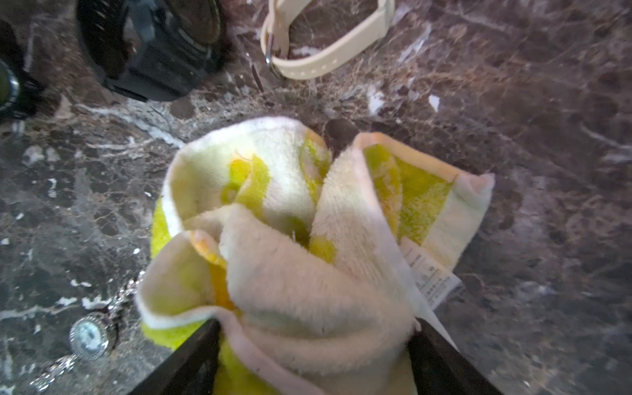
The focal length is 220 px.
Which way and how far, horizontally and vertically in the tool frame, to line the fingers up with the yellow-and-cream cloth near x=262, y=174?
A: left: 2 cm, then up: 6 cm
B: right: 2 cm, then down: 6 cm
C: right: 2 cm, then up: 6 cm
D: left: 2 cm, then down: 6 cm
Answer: A
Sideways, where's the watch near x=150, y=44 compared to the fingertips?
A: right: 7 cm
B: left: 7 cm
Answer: B
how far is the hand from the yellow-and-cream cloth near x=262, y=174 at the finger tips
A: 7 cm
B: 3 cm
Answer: A
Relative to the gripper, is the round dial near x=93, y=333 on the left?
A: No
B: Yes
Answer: B
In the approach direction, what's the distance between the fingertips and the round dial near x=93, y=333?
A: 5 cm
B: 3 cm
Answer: B
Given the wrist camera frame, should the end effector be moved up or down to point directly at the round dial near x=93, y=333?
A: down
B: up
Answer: A
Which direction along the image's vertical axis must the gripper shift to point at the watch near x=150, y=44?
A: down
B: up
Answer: B
